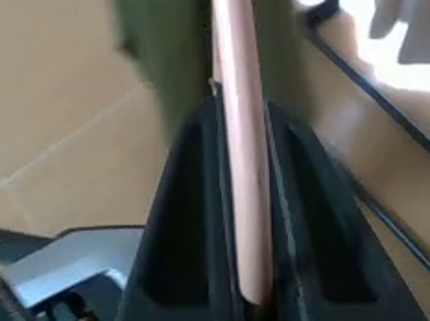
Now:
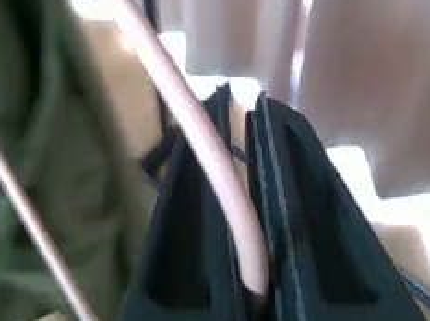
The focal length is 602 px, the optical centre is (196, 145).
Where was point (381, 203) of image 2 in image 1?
out of view
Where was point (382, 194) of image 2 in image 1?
out of view
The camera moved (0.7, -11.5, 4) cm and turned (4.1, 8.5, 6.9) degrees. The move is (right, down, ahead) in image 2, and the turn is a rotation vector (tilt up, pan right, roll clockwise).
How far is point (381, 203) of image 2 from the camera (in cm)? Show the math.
In image 1: out of view, so can't triangulate
Depth by eye ≈ 109.2 cm
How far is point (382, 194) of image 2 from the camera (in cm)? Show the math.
In image 1: out of view, so can't triangulate
Depth by eye ≈ 109.6 cm
